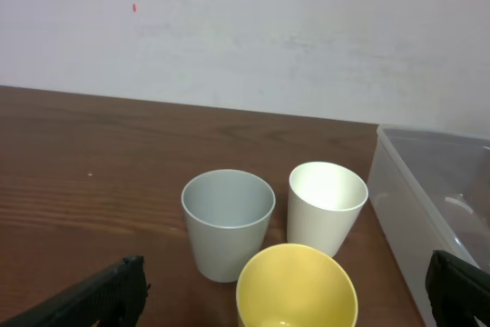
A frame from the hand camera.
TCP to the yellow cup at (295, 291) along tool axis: 8.9 centimetres
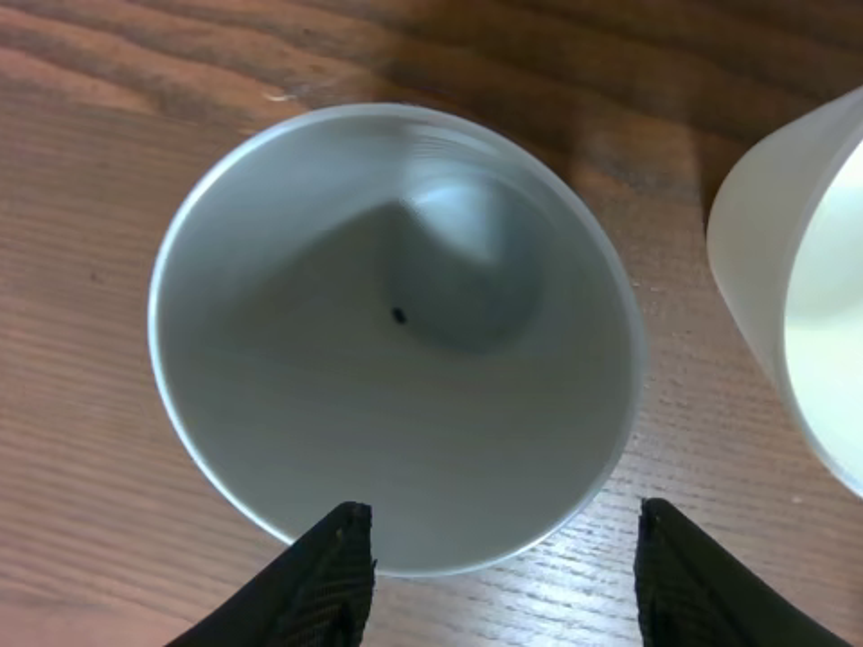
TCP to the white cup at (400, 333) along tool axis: 7.7 centimetres
